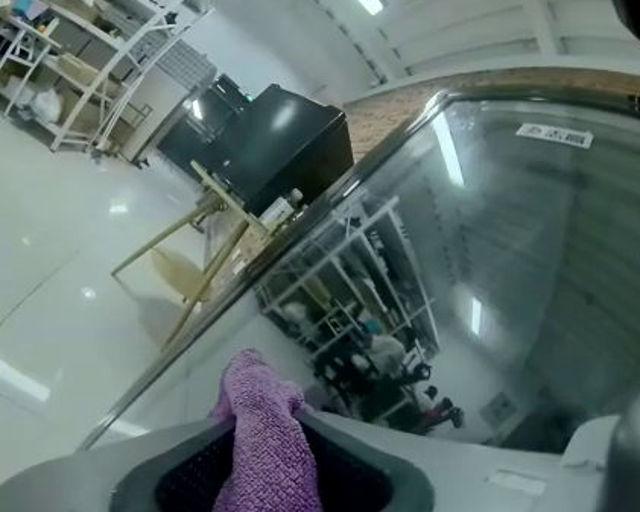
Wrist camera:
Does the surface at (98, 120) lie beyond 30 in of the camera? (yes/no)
yes
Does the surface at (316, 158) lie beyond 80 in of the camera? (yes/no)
no
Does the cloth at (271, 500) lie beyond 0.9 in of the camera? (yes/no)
yes
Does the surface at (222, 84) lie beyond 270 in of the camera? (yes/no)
no
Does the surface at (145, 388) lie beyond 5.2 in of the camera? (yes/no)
yes
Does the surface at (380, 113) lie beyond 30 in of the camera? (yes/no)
yes
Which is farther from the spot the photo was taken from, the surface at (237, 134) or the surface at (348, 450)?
the surface at (237, 134)
